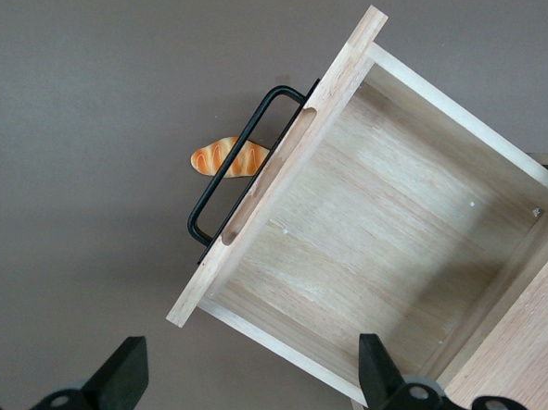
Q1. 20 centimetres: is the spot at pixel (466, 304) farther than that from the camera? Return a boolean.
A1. True

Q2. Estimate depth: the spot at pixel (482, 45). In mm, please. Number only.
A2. 593

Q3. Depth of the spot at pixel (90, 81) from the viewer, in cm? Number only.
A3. 60.6

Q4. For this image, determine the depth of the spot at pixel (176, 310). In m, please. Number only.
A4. 0.281

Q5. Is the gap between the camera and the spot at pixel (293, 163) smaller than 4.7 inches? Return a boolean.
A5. False

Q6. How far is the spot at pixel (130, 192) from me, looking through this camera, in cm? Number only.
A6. 63.4

